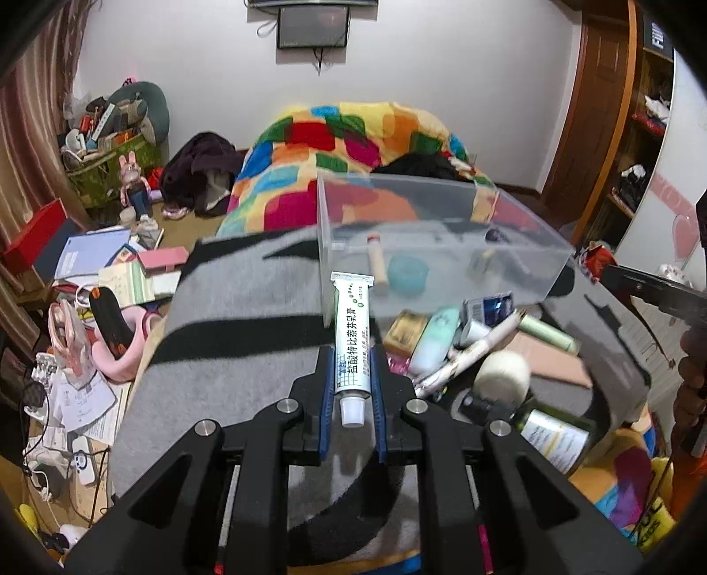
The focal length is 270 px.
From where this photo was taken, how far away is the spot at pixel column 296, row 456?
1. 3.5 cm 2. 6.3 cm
2.
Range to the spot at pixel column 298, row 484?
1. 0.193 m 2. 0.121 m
2.
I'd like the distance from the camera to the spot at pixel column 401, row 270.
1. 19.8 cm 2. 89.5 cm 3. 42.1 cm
1.
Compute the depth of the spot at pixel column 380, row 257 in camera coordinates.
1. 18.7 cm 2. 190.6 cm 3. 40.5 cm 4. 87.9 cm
1.
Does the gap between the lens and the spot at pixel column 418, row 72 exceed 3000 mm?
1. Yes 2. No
2.
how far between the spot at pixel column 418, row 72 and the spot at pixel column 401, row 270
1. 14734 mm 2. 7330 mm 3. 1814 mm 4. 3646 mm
3.
